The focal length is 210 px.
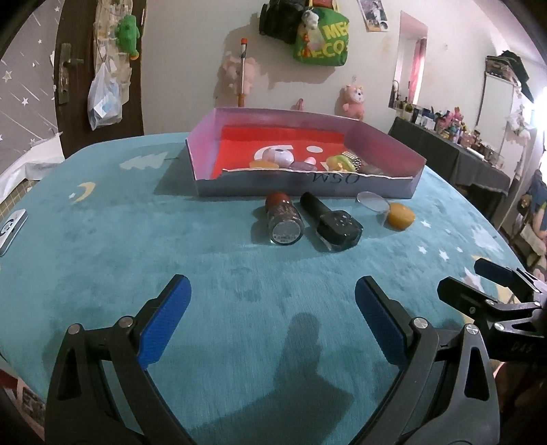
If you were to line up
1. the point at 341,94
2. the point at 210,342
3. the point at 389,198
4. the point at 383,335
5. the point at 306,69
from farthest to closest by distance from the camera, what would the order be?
the point at 341,94 → the point at 306,69 → the point at 389,198 → the point at 210,342 → the point at 383,335

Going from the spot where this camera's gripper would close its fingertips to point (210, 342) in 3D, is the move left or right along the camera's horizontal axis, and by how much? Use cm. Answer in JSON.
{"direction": "left", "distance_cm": 3.7}

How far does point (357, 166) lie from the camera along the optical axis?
0.306 metres

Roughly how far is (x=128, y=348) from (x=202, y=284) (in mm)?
91

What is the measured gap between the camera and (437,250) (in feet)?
0.610

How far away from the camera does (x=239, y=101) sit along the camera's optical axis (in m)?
1.053

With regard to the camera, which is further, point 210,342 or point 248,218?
point 248,218

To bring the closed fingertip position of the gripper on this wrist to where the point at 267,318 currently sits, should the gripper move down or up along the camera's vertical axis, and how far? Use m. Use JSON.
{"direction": "down", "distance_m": 0.029}

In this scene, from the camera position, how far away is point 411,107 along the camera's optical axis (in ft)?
3.806

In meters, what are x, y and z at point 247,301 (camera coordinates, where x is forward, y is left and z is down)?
(0.134, 0.016, 0.056)

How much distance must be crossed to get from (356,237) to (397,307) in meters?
0.109

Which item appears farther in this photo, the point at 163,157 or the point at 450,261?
the point at 163,157

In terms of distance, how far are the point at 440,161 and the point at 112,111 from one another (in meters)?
1.714

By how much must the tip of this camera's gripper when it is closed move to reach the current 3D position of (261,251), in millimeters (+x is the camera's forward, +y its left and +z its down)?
(41, 8, -8)

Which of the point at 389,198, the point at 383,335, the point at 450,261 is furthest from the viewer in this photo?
the point at 389,198

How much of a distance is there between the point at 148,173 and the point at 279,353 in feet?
0.944

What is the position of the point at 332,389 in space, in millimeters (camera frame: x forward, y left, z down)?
(87, -35, 97)

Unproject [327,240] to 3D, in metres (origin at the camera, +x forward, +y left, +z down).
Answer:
(0.182, -0.049, 0.019)

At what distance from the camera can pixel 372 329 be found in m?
0.084

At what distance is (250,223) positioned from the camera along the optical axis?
0.654ft

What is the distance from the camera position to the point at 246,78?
100.3 cm

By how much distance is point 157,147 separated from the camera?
1.183 ft

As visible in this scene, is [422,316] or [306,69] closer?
[422,316]

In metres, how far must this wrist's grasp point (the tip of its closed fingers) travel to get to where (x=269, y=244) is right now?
0.050

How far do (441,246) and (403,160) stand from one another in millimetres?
159

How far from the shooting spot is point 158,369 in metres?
0.086

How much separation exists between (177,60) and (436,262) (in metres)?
1.482
